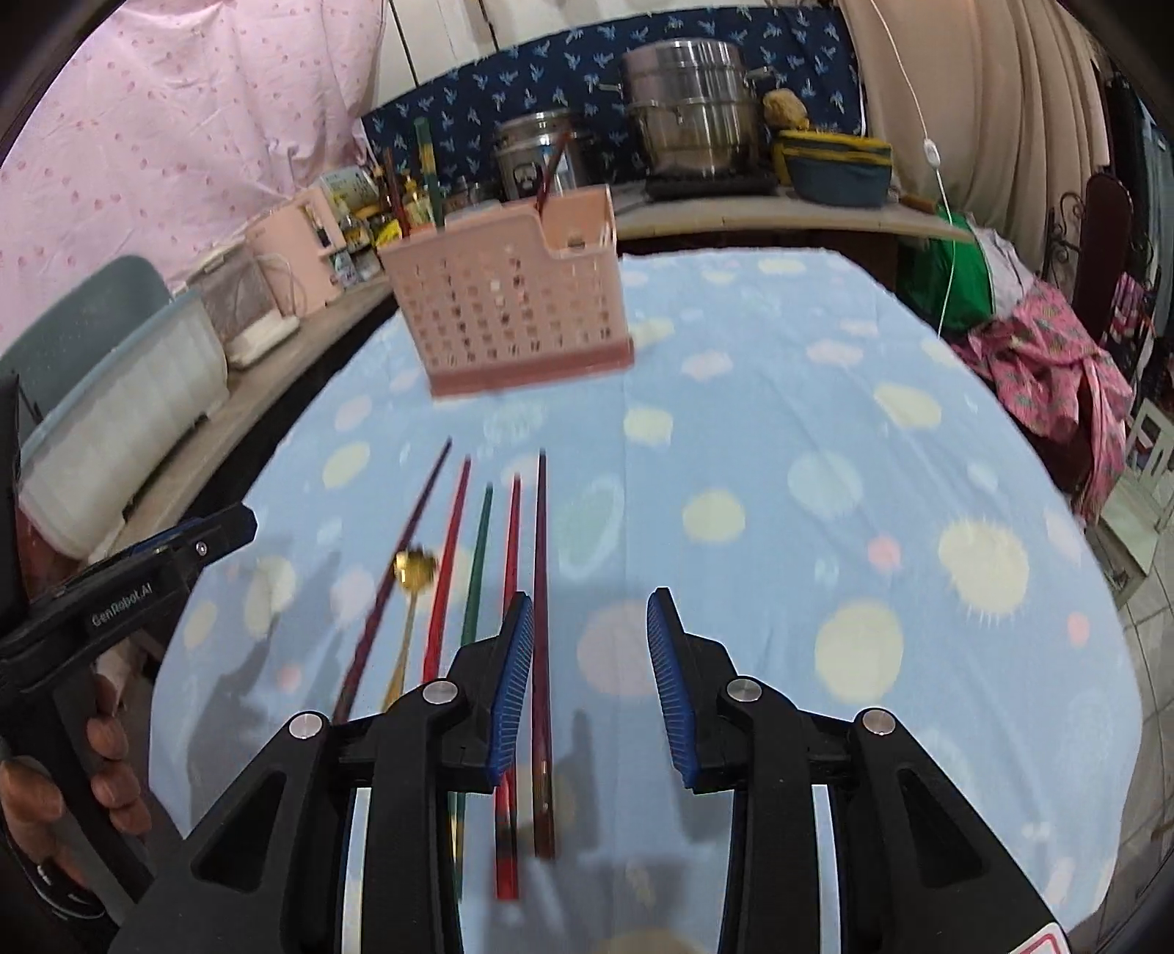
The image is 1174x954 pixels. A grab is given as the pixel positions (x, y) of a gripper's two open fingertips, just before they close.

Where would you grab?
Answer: [[384, 589], [449, 546]]

